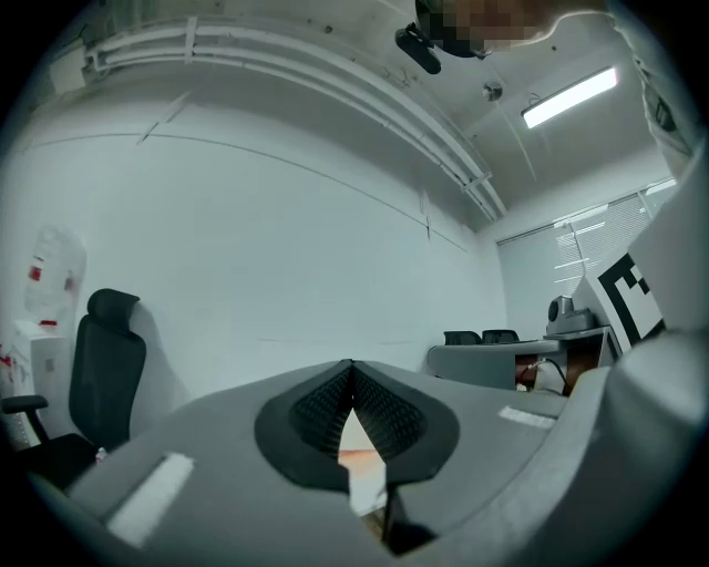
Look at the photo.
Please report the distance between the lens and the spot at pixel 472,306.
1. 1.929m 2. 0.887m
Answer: 1. 1.929m
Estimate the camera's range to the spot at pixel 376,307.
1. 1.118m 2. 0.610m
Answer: 1. 1.118m
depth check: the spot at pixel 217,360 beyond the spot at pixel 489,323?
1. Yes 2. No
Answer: 2. No
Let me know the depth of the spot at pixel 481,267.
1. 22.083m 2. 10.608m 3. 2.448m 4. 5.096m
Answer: 3. 2.448m
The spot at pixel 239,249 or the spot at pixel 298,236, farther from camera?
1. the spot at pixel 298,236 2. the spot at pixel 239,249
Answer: 1. the spot at pixel 298,236
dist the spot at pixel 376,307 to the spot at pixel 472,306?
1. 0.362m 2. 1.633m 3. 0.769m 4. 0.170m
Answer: 2. 1.633m
